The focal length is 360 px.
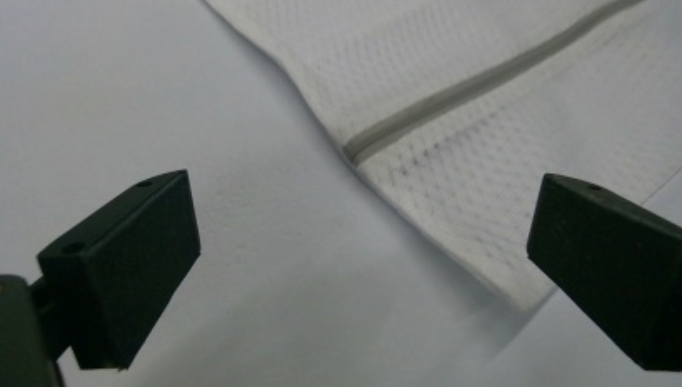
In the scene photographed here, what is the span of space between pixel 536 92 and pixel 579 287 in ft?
0.45

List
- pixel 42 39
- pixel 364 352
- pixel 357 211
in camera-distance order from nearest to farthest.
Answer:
pixel 364 352
pixel 357 211
pixel 42 39

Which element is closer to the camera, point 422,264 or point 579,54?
point 422,264

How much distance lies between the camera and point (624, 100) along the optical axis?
18.7 centimetres

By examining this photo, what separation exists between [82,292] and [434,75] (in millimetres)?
177

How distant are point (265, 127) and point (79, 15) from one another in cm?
14.5

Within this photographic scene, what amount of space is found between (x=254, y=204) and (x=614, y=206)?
0.12 metres

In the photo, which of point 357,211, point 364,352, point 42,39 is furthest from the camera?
point 42,39

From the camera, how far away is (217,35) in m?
0.20

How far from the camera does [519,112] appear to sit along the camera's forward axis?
17.8 centimetres

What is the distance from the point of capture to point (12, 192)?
14.6 centimetres

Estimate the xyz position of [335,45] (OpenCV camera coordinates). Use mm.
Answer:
(-3, -82, 202)

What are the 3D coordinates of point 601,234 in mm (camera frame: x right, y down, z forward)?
(53, 8, 74)

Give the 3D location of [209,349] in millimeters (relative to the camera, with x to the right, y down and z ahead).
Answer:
(-43, 51, 118)

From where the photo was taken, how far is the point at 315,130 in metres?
0.17

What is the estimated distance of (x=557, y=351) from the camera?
0.409 feet

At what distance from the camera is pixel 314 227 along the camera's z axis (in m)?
0.14

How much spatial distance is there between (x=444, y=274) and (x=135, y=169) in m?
0.14

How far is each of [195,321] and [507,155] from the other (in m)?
0.14

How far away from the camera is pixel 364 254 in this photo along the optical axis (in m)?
0.14

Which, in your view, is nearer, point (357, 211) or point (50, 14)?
point (357, 211)

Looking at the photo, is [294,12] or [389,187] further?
[294,12]

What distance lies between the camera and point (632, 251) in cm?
6.7
